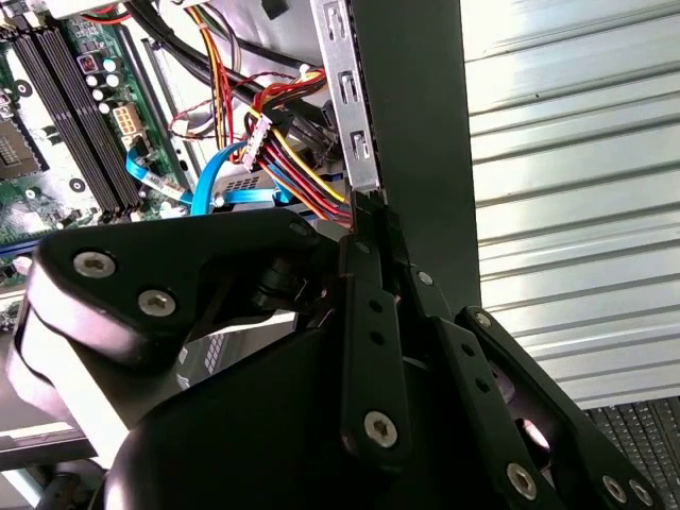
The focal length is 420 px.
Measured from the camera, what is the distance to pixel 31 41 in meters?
0.275

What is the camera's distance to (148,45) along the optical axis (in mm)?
292

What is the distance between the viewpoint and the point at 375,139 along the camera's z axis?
163 mm

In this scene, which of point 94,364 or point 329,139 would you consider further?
point 329,139

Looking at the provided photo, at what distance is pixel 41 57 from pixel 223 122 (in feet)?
0.474

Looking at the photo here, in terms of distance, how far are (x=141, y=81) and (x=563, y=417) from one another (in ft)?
1.067

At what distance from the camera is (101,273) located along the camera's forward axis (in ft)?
0.240

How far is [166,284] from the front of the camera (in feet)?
0.256

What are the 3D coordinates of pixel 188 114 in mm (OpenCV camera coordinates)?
(-112, -104, 313)

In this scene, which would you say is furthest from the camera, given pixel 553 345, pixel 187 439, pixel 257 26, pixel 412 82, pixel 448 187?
pixel 553 345

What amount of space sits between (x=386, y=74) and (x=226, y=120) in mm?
134

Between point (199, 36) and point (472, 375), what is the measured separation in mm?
298

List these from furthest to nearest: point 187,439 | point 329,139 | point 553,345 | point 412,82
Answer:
point 553,345
point 329,139
point 412,82
point 187,439

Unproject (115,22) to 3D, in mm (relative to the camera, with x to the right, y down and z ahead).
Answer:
(-142, -147, 265)

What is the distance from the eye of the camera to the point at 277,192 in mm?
262

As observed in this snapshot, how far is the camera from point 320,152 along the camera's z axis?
26.7cm

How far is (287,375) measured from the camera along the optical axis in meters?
0.077

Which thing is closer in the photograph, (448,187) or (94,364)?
(94,364)

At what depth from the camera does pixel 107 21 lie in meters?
0.263

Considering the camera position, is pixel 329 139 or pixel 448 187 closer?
pixel 448 187

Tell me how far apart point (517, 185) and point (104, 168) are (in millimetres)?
336

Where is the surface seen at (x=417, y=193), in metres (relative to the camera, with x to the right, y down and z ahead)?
(0.032, -0.024, 0.173)

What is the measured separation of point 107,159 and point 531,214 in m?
0.352
